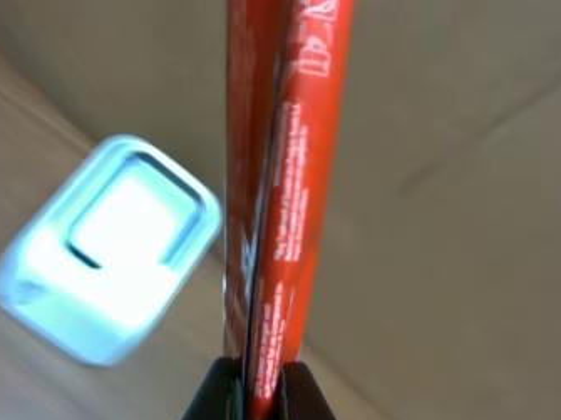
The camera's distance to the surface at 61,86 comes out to 0.48 meters.
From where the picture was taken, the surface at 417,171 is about 0.37 meters away.
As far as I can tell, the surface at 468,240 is 0.38 meters from the camera.
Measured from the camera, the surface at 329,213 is 0.42 meters away.
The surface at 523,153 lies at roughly 0.33 meters from the camera.
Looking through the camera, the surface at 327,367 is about 0.48 meters away.
